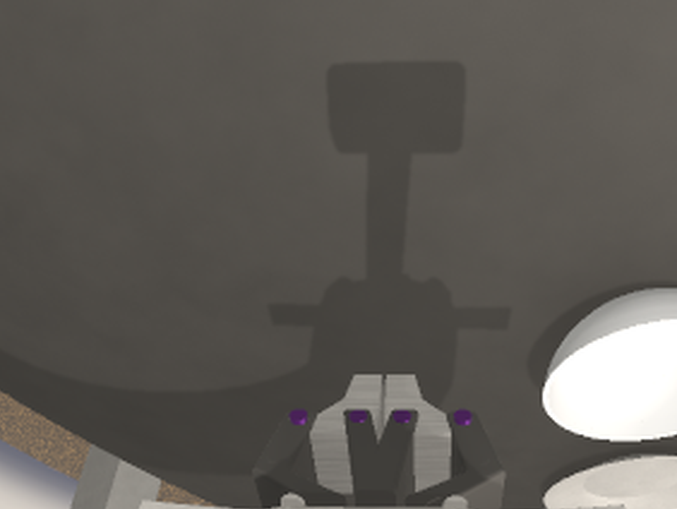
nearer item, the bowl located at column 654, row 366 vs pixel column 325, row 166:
pixel column 325, row 166
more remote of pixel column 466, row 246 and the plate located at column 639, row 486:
the plate located at column 639, row 486
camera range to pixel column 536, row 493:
20 inches
